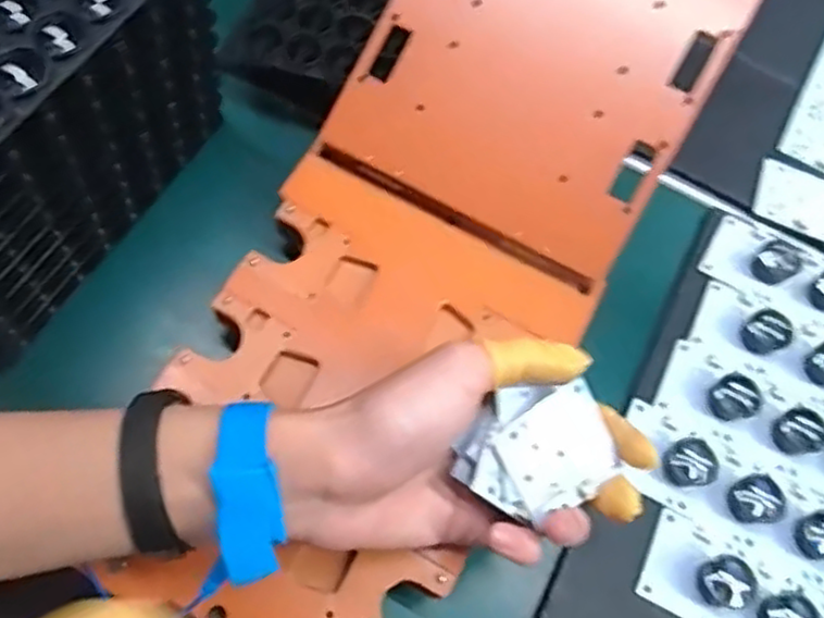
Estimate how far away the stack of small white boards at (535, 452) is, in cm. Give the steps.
Opposite edges: (452, 477), (601, 411)
Real span ~ 6.6 cm
Span in the image = sqrt((601 - 452)**2 + (477 - 411)**2) = 163 px
Focal length ~ 740 px
Distance from the camera = focal length * real span / span in the image = 740 * 6.6 / 163 = 30.0 cm
